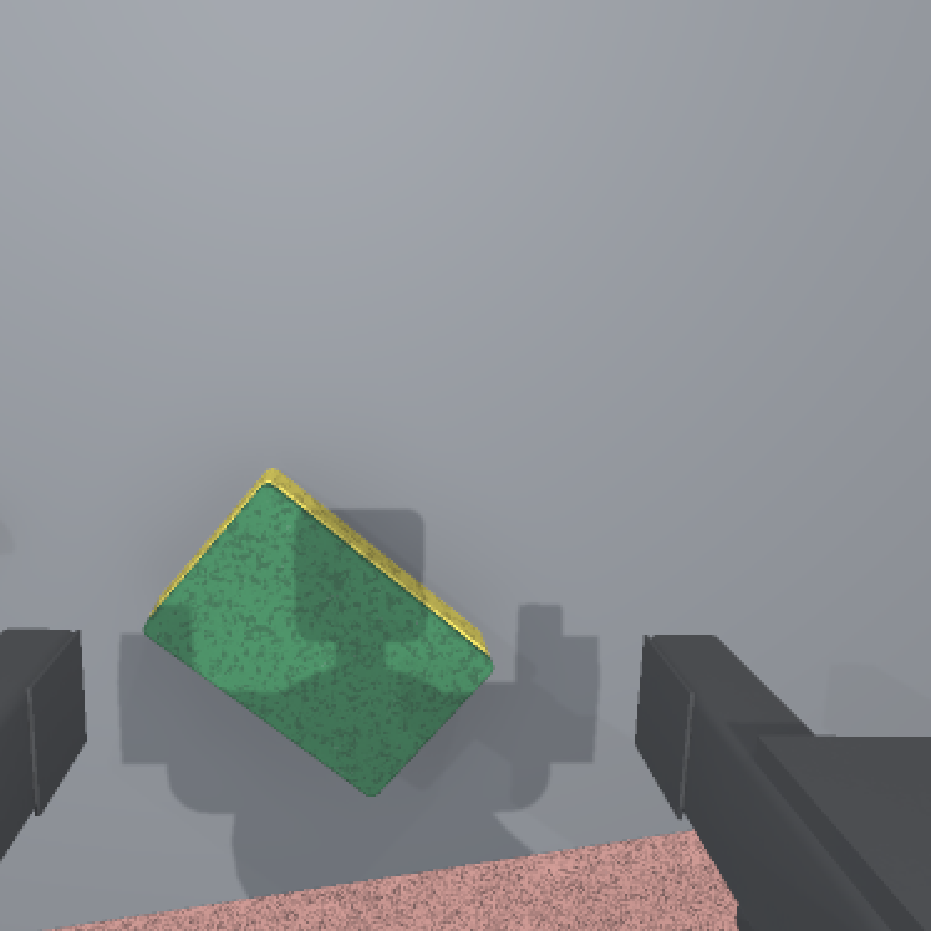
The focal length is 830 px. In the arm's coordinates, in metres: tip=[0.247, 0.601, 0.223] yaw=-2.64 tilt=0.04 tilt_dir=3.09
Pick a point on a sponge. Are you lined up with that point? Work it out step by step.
Sponge: at (319, 636)
Where the gripper would land: (352, 495)
Gap right in the image ≈ -0.009 m
Gap up in the image ≈ -0.037 m
Image right, in the arm's axes = (cos(yaw), sin(yaw)) = (cos(-2.64), sin(-2.64)) = (-0.877, -0.481)
Image up, in the arm's axes = (-sin(yaw), cos(yaw)) = (0.481, -0.877)
Move = gap right × image right + gap up × image up = -0.009 × (-0.877, -0.481) + (-0.037) × (0.481, -0.877) = (-0.010, 0.037) m
Goal = tip + move = (0.247, 0.601) + (-0.010, 0.037) = (0.237, 0.638) m
Length of the move = √((-0.010)² + 0.037²) = 0.038 m
Lined up (within 0.02 m)? 0.038 ≥ 0.02, so no
